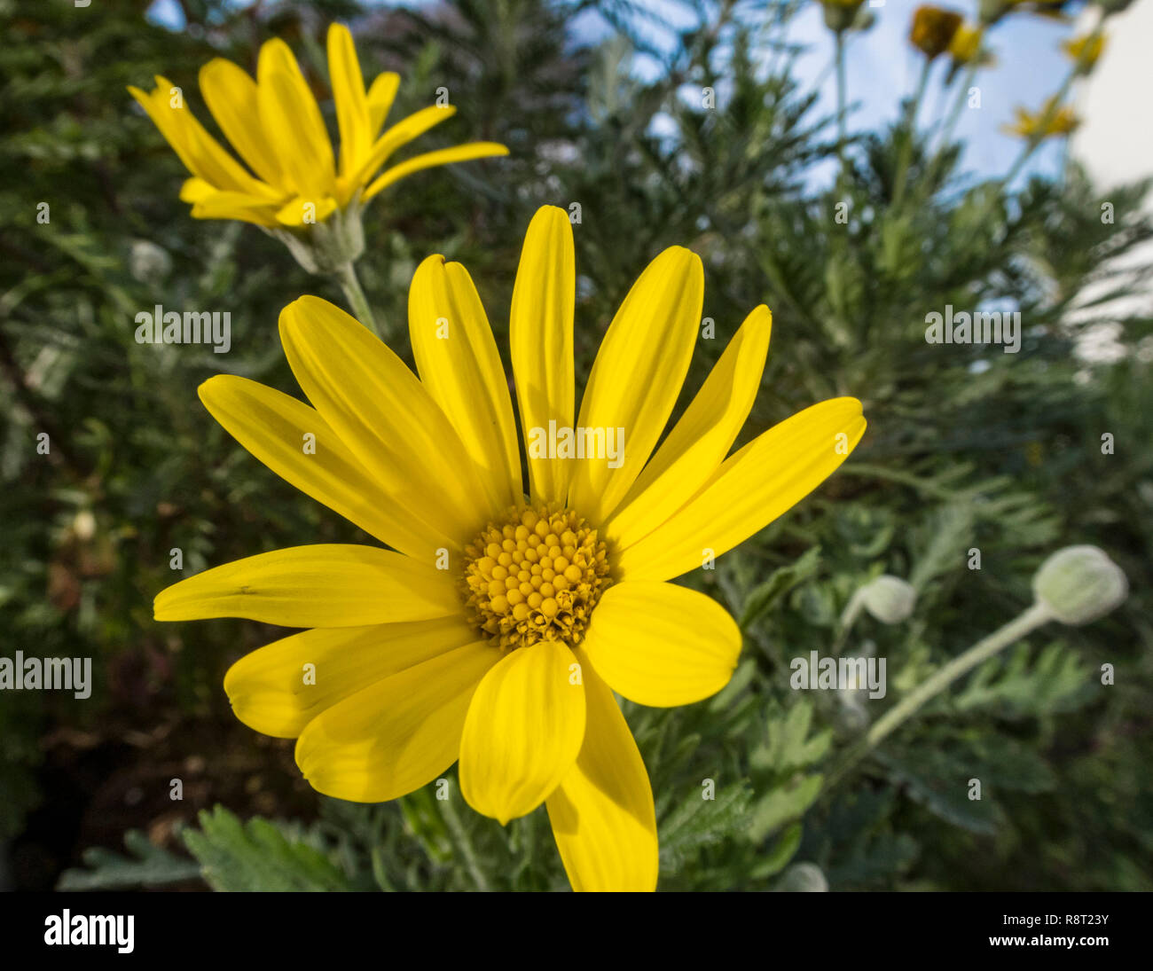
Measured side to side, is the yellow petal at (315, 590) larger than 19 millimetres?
No.
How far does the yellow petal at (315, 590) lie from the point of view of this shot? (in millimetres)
Somewhere near 90 millimetres.
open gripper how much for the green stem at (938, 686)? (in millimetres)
2 millimetres wide.
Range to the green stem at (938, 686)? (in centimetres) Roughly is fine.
The depth is 12 centimetres.
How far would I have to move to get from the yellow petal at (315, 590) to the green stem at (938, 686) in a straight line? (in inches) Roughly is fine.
Close to 3 inches.
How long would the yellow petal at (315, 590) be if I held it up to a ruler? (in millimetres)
It's 27 millimetres long.
